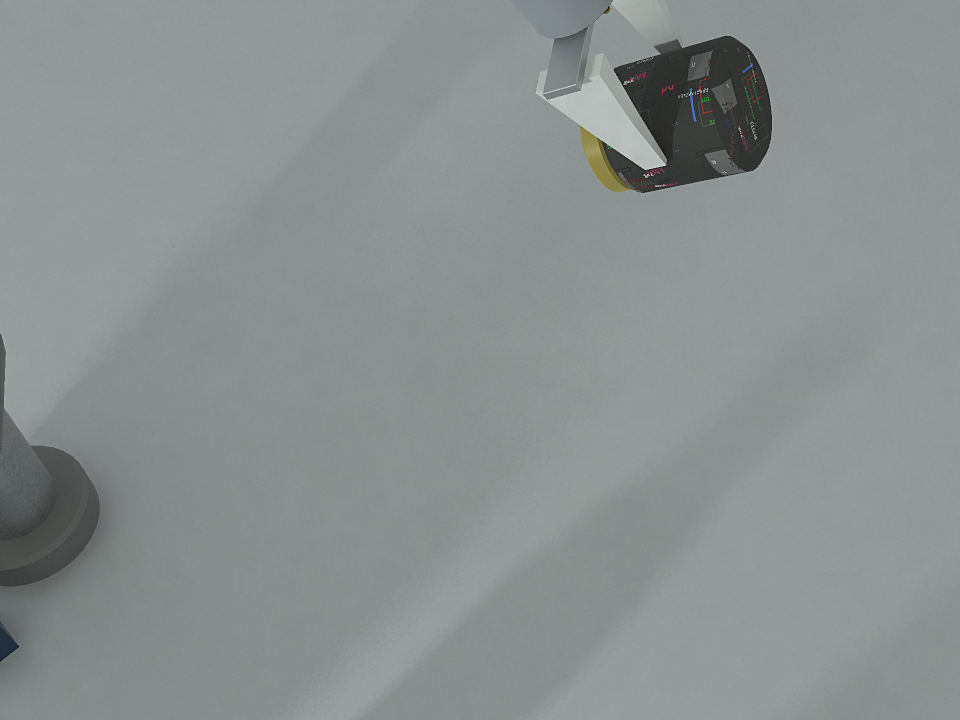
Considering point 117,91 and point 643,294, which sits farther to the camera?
point 117,91

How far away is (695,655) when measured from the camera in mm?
815

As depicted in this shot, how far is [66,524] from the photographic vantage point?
2.862 ft

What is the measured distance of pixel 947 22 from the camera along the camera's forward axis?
1246 mm

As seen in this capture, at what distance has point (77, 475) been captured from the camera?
0.900 meters

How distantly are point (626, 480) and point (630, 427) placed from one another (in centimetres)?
5.2

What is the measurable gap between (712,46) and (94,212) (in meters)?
0.705

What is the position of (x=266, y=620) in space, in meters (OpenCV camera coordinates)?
(-0.164, 0.200, 0.851)

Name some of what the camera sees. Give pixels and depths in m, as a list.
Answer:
- jar (691,117): 0.678 m

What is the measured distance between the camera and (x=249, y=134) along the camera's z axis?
1.196 meters

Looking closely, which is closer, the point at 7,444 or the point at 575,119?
the point at 575,119

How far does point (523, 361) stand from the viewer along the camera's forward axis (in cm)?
98.9

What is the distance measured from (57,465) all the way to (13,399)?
0.125 meters

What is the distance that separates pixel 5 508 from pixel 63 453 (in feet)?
0.288

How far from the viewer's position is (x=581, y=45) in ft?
2.042

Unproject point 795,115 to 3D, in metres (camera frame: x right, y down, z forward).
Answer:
(0.331, -0.257, 1.166)

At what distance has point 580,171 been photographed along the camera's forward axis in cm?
113.3

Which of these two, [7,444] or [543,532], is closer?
[7,444]
